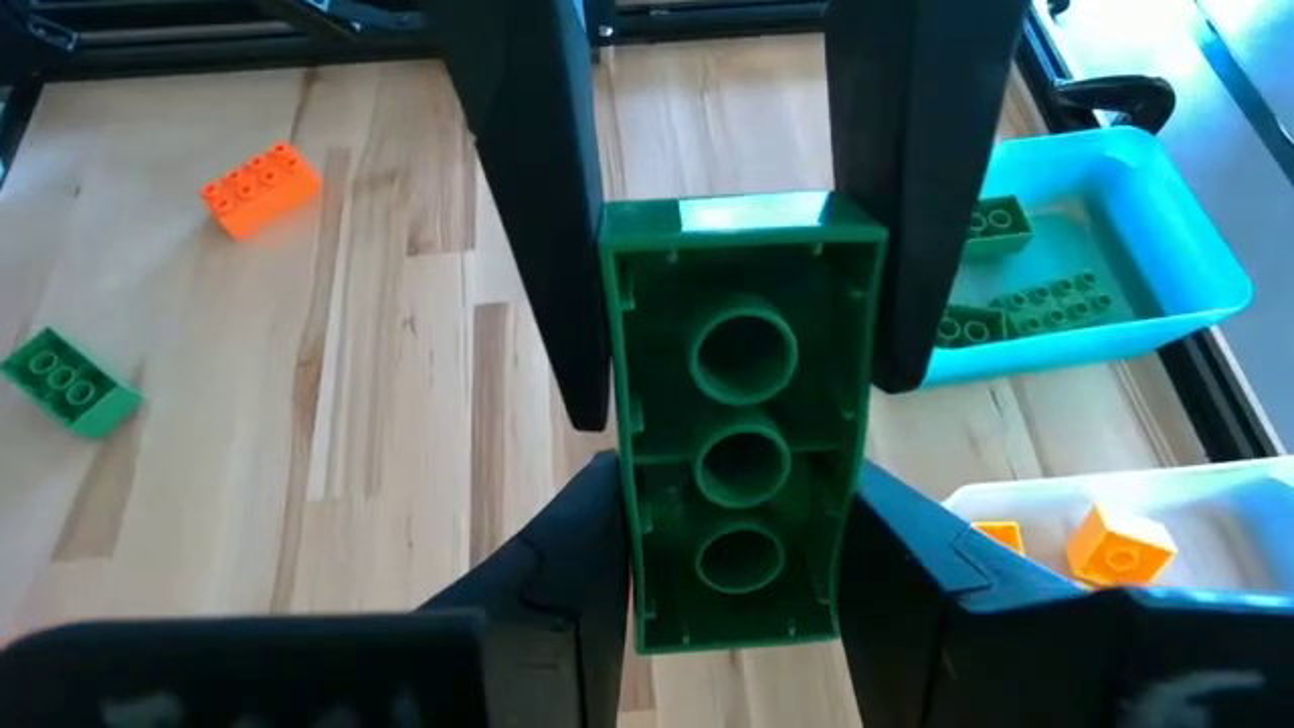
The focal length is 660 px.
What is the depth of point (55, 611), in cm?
32.1
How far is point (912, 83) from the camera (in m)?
0.072
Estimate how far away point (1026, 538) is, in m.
0.339
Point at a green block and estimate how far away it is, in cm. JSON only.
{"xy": [738, 274], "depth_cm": 7.9}
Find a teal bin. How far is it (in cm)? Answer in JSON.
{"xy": [1125, 229], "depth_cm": 40.8}
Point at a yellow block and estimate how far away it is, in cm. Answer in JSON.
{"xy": [1121, 549], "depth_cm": 31.0}
